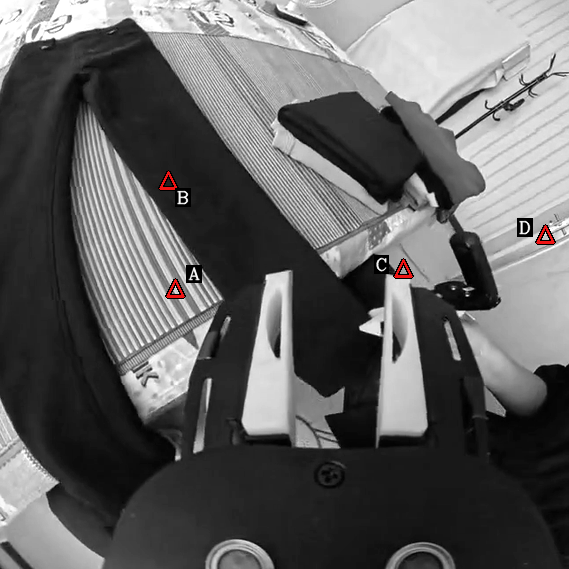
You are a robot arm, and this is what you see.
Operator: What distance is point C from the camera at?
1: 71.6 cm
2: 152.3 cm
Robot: 2
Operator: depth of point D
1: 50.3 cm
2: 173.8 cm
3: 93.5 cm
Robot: 3
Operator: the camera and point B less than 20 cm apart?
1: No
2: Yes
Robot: 1
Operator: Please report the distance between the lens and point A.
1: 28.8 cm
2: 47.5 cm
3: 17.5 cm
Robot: 1
